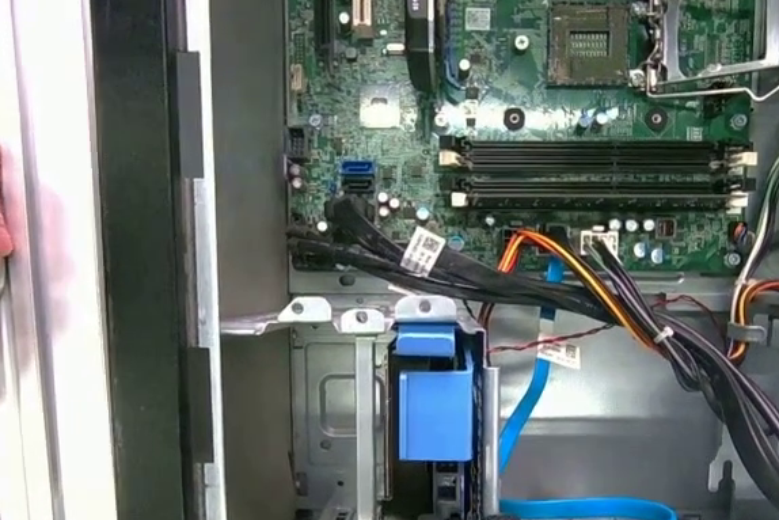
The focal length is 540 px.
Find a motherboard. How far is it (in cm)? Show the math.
Position in the image: (481, 118)
Endpoints: (287, 132), (748, 137)
Span in the image = √((748 − 287)² + (137 − 132)²) = 461 px
Real span ≈ 24.3 cm
Distance from the camera = focal length × real span ÷ span in the image = 540 × 24.3 ÷ 461 = 28.5 cm
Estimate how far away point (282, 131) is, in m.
0.28
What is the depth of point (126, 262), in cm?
13.6
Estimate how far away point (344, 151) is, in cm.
28.5
